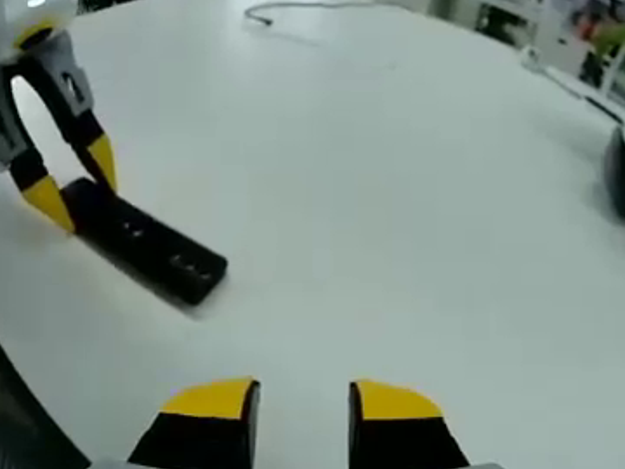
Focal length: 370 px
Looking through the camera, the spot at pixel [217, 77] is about 42.5 cm away.
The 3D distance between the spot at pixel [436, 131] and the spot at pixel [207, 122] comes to 25.2 cm.
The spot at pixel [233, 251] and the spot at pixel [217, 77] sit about 28.7 cm from each other.
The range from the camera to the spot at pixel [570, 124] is 50.3 cm.
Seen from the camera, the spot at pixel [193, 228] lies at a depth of 24.9 cm.
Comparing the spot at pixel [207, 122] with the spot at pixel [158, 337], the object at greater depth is the spot at pixel [207, 122].
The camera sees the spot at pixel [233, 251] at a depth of 24.1 cm.
